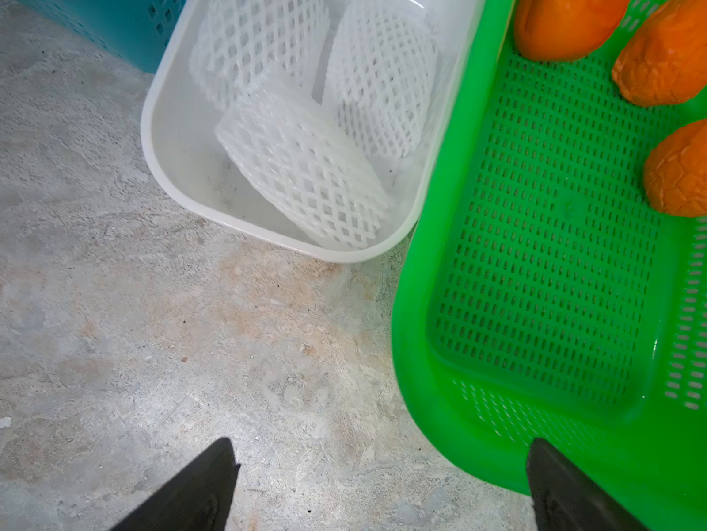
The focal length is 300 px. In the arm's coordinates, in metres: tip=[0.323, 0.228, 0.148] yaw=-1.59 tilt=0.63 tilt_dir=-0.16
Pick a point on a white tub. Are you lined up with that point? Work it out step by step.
White tub: pixel (158, 151)
Spot straight below the gripper: (359, 382)
Gap right in the picture ≈ -0.116 m
Gap up in the picture ≈ 0.125 m
Picture right, in the arm's axes = (cos(yaw), sin(yaw)) = (cos(-1.59), sin(-1.59)) = (-0.019, -1.000)
Picture up, in the arm's axes = (-sin(yaw), cos(yaw)) = (1.000, -0.019)
Move = gap right × picture right + gap up × picture up = -0.116 × (-0.019, -1.000) + 0.125 × (1.000, -0.019) = (0.127, 0.114) m
Target = tip + move = (0.323, 0.228) + (0.127, 0.114) = (0.450, 0.342) m
Length of the move = √(0.127² + 0.114²) = 0.171 m
Lined up (within 0.02 m)? 0.171 ≥ 0.02, so no
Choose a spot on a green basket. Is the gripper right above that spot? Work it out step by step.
Green basket: pixel (424, 414)
Spot straight below the gripper: (359, 382)
Gap right in the picture ≈ 0.026 m
Gap up in the picture ≈ 0.000 m
Picture right, in the arm's axes = (cos(yaw), sin(yaw)) = (cos(-1.59), sin(-1.59)) = (-0.019, -1.000)
Picture up, in the arm's axes = (-sin(yaw), cos(yaw)) = (1.000, -0.019)
Move = gap right × picture right + gap up × picture up = 0.026 × (-0.019, -1.000) + 0.000 × (1.000, -0.019) = (0.000, -0.026) m
Target = tip + move = (0.323, 0.228) + (0.000, -0.026) = (0.323, 0.202) m
Length of the move = √(0.000² + (-0.026)²) = 0.026 m
Lined up (within 0.02 m)? 0.026 ≥ 0.02, so no
